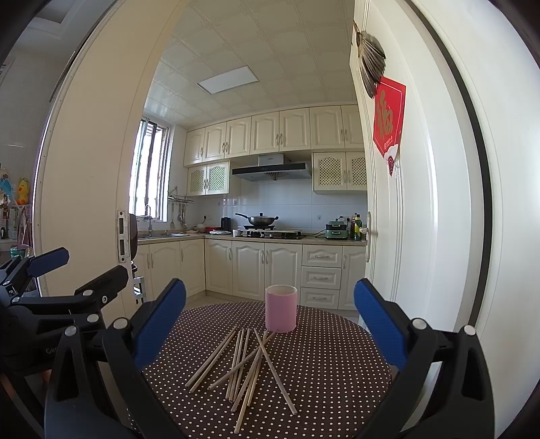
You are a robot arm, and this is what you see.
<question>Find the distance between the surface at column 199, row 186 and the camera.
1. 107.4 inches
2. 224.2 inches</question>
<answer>1.</answer>
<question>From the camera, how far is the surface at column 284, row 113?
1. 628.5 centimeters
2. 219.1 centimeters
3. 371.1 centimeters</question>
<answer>2.</answer>
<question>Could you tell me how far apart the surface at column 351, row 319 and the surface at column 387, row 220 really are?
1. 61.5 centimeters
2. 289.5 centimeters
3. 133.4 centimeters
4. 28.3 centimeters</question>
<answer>3.</answer>
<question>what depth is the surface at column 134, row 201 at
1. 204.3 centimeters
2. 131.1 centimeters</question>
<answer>1.</answer>
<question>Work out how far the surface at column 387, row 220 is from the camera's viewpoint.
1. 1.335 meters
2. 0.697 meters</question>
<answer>2.</answer>
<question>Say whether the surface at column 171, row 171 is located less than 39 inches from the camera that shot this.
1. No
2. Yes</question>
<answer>1.</answer>
